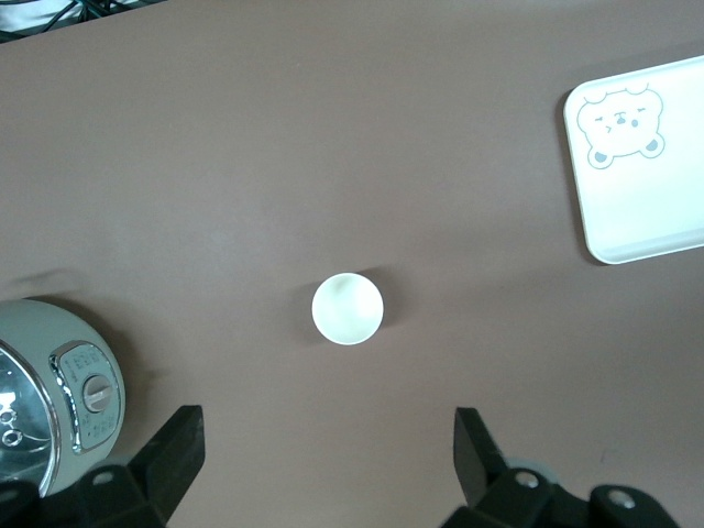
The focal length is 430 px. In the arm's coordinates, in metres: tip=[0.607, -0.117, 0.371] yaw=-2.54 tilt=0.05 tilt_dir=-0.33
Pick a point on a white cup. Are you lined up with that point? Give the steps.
White cup: at (348, 303)
Where the gripper would land: (356, 307)
Error right in the picture ~ -0.010 m
Error up in the picture ~ 0.005 m
Picture right, in the arm's axes = (cos(yaw), sin(yaw)) = (cos(-2.54), sin(-2.54)) = (-0.824, -0.566)
Picture up, in the arm's axes = (-sin(yaw), cos(yaw)) = (0.566, -0.824)
Move = error right * picture right + error up * picture up = -0.010 * (-0.824, -0.566) + 0.005 * (0.566, -0.824) = (0.011, 0.002) m
New position = tip + move = (0.607, -0.117) + (0.011, 0.002) = (0.618, -0.115) m
Distance to move = sqrt(0.011**2 + 0.002**2) = 0.011 m
Lined up (within 0.02 m)? 0.011 < 0.02, so yes
